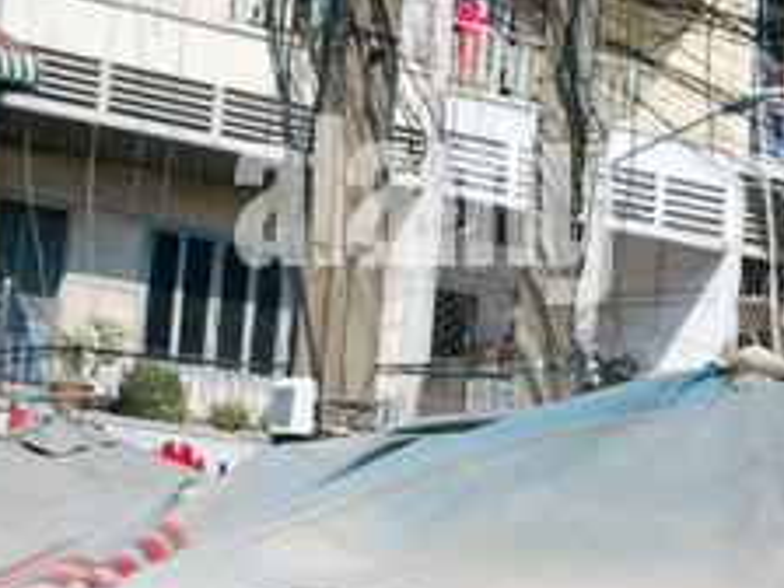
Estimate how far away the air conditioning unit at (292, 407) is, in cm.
1136.7
